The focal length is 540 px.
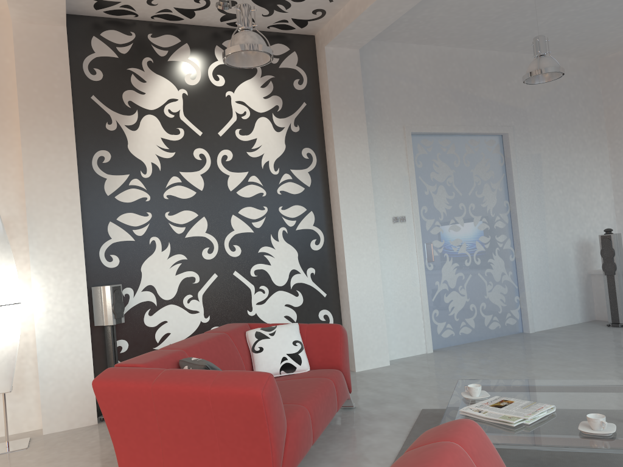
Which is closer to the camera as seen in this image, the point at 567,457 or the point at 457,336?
the point at 567,457

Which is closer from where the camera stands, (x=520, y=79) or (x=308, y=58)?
(x=308, y=58)

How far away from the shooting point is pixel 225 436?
2523 mm

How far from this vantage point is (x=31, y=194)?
4318 millimetres

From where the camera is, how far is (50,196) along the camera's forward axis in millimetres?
4374

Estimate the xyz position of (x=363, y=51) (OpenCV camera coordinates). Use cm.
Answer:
(57, -200, 591)

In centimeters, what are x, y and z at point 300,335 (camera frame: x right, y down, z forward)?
(-8, 75, 396)

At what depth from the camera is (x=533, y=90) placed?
272 inches

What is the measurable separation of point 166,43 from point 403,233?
310cm

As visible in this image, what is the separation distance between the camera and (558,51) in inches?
272

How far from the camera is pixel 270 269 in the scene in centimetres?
530

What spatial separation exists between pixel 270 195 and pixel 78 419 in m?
2.58

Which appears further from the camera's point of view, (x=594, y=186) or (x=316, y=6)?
(x=594, y=186)

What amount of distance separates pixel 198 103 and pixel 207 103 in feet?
0.29

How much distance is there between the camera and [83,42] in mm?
4746

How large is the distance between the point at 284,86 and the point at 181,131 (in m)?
1.18

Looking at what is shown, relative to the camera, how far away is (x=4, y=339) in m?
3.96

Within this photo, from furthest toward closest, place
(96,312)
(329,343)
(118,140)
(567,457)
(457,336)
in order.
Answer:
(457,336), (118,140), (96,312), (329,343), (567,457)

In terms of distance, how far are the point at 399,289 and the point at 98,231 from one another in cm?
312

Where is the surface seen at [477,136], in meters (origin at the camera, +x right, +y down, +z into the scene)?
(2.03, -1.19, 6.59)

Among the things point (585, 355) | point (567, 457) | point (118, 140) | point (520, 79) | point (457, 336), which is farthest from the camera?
point (520, 79)

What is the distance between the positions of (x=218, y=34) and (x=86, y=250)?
2406 millimetres

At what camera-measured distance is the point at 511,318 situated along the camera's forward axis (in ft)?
21.7
